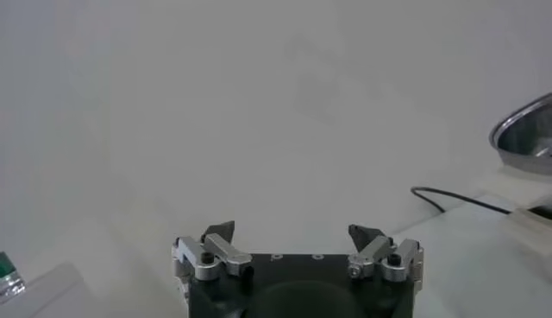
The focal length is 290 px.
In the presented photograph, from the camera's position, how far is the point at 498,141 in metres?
0.374

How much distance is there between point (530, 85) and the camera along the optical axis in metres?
0.642

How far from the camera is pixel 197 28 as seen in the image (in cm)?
57.1

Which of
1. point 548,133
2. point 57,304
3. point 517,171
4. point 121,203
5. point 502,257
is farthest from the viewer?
point 121,203

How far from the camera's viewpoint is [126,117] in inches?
23.18

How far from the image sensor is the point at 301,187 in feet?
2.112

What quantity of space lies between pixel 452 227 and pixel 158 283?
0.663 meters

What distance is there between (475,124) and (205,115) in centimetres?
61.0

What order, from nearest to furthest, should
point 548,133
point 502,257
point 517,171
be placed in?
point 517,171 → point 548,133 → point 502,257

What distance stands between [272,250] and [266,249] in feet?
0.047

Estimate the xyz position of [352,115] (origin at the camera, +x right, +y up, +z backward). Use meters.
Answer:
(0.167, 0.106, -0.623)

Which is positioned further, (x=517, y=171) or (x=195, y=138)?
(x=195, y=138)

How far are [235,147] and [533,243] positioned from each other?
1.625ft

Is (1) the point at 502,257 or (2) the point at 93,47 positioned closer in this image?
(1) the point at 502,257

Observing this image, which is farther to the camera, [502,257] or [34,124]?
[34,124]

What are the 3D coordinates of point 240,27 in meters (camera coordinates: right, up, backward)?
(-0.073, 0.277, -0.576)

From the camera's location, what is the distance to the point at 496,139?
0.376 metres

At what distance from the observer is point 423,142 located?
0.646 m

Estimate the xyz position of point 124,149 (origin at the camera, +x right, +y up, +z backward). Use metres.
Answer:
(-0.321, 0.031, -0.599)

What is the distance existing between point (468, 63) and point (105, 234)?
0.887 metres

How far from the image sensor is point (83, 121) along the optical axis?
1.913ft

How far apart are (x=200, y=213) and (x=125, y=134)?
0.753 ft

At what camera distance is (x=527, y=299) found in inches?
14.65
